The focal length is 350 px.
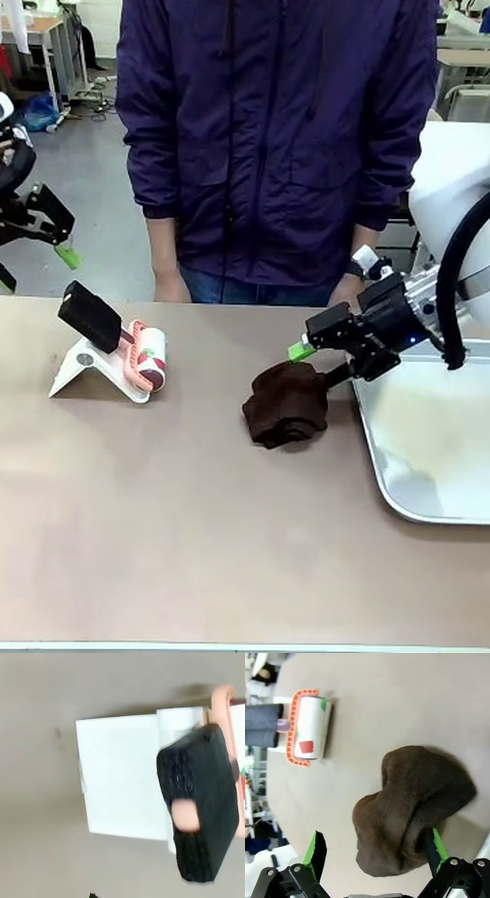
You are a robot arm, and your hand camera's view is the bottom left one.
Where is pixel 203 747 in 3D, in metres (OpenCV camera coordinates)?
(0.044, -0.016, 0.187)

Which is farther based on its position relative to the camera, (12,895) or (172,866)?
(172,866)

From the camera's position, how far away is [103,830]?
309 millimetres

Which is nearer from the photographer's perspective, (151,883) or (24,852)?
(24,852)

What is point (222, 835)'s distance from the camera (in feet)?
0.668

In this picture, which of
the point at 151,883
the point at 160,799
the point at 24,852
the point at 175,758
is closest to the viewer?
the point at 175,758

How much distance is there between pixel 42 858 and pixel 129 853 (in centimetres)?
8.5

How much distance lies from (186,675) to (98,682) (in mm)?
86

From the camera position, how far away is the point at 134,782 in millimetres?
278

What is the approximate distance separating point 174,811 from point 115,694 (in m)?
0.162

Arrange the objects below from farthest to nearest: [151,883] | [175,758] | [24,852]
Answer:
[151,883]
[24,852]
[175,758]

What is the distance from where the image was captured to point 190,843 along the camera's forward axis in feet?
0.590

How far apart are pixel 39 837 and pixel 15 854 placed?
0.028 metres

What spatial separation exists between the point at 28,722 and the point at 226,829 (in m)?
0.186

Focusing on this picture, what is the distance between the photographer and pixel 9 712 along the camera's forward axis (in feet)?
0.942

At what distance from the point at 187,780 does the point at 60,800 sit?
0.544 ft

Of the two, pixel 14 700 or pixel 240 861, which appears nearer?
pixel 14 700

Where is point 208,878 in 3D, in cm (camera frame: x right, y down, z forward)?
(4.7, 5.7, 18.3)

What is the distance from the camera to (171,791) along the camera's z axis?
0.576 feet

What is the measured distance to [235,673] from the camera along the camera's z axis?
332 millimetres

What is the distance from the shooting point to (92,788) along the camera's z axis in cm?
30.6

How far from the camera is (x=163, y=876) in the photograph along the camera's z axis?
349mm

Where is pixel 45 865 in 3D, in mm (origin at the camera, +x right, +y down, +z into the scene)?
(-74, 84, 317)
